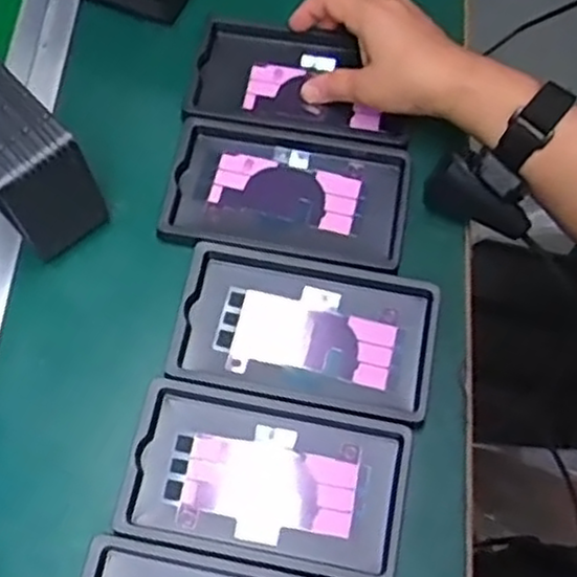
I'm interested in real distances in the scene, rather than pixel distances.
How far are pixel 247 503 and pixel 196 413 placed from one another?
6.1cm

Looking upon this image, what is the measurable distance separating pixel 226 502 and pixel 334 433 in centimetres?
7.6

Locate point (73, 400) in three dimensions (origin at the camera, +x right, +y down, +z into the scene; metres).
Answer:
(-0.134, 0.070, 0.486)

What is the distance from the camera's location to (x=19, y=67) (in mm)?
589

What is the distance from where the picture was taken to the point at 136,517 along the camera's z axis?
1.460 feet

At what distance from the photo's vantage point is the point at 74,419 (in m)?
0.482

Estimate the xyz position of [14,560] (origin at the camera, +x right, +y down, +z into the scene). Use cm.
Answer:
(-15.4, 15.3, 43.6)

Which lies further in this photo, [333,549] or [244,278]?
[244,278]

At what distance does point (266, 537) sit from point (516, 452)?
535mm

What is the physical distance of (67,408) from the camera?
0.483m

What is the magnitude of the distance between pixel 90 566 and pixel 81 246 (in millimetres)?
205

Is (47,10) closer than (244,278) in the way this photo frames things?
No

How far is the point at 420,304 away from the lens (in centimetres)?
49.5

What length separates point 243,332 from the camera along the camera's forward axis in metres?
0.494

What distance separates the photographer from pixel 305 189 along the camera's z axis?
1.757ft

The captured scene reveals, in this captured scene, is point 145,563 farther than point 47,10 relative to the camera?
No

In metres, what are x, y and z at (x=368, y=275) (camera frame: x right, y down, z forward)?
(0.051, -0.008, 0.500)

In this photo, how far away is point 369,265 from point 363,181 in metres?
0.070

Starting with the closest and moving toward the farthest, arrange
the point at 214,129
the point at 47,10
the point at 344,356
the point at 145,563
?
the point at 145,563 → the point at 344,356 → the point at 214,129 → the point at 47,10

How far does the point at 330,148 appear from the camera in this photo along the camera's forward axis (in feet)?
1.778

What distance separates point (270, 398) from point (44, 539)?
5.99 inches

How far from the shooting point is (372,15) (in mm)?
516

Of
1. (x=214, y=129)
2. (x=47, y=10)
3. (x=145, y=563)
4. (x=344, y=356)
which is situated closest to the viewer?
(x=145, y=563)
